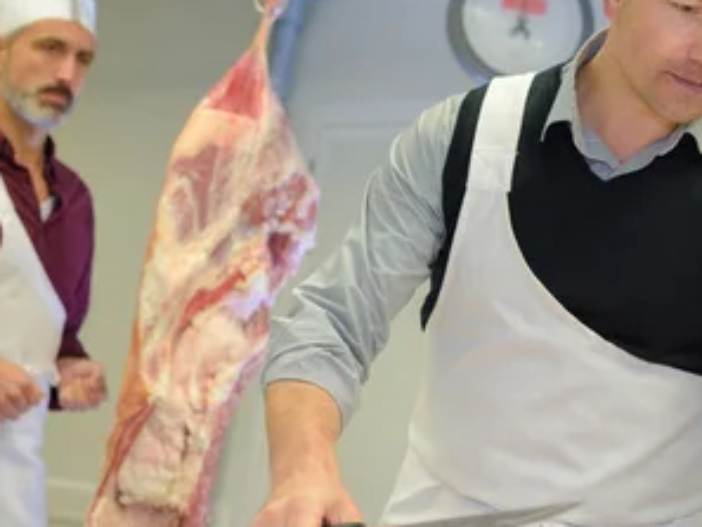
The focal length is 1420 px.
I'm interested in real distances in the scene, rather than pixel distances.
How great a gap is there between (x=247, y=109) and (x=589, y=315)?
1586 mm

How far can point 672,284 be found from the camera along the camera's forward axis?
187 centimetres

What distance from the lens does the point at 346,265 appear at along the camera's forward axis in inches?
72.6

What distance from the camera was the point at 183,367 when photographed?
3.07 m

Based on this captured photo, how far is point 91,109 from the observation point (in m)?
5.94

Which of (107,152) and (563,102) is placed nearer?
(563,102)

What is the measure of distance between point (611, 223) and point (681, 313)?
0.52 ft

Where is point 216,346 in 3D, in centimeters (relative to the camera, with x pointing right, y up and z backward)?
(-29, -18, -312)

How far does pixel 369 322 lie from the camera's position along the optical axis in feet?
6.05

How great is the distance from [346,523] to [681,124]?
79cm

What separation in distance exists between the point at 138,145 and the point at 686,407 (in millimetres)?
4167

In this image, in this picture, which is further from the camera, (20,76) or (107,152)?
(107,152)

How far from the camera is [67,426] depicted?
18.6 feet

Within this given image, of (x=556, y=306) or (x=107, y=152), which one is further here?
(x=107, y=152)

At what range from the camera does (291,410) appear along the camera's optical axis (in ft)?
5.33

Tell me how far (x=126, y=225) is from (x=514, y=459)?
13.2ft

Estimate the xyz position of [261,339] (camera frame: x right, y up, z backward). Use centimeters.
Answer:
(-20, -17, -325)

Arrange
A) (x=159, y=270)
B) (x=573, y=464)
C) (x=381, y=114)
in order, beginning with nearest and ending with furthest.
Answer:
(x=573, y=464) → (x=159, y=270) → (x=381, y=114)

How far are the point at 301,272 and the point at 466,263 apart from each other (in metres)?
3.34

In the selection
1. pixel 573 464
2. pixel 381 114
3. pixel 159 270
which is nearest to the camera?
pixel 573 464

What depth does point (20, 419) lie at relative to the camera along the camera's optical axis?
3.09 meters

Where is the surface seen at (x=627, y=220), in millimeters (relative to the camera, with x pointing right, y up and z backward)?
(377, 58, -1913)

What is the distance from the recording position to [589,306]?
1.88 metres
